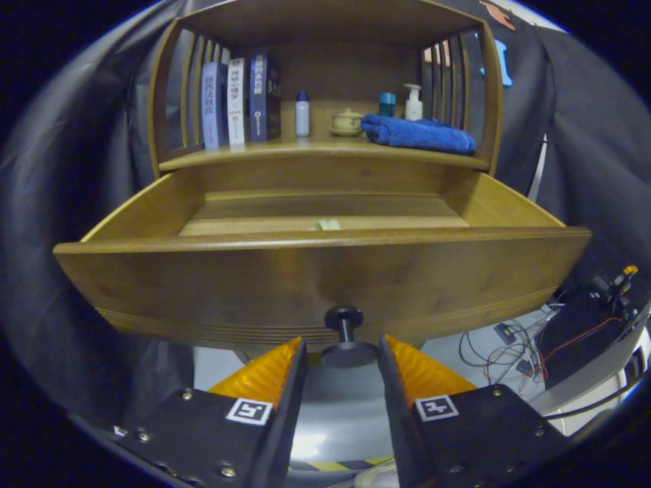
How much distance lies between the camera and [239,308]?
148 millimetres

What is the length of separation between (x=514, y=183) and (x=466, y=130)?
2.096 feet

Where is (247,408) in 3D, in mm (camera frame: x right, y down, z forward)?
(-28, 63, 60)

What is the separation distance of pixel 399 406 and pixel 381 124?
0.426 metres

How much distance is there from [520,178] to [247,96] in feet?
3.375

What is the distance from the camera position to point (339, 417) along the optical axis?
1.645ft

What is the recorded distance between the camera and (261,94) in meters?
0.410

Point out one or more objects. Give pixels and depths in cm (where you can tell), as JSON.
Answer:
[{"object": "pale grey floor", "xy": [338, 418], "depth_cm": 50.0}, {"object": "dark board", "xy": [578, 330]}, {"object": "wooden cabinet", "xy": [324, 21]}, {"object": "yellow-and-black striped tape", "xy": [338, 465]}]

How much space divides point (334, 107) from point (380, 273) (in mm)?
621

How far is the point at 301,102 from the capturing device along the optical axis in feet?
1.579

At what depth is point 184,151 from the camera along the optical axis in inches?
15.18

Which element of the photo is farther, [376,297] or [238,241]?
[376,297]

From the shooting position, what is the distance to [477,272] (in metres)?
0.142

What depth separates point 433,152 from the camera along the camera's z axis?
1.098ft

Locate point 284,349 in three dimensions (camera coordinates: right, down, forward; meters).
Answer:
(-0.023, 0.066, 0.120)

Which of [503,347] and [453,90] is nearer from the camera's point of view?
[453,90]

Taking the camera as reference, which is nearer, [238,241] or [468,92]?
[238,241]

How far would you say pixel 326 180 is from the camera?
1.507 ft
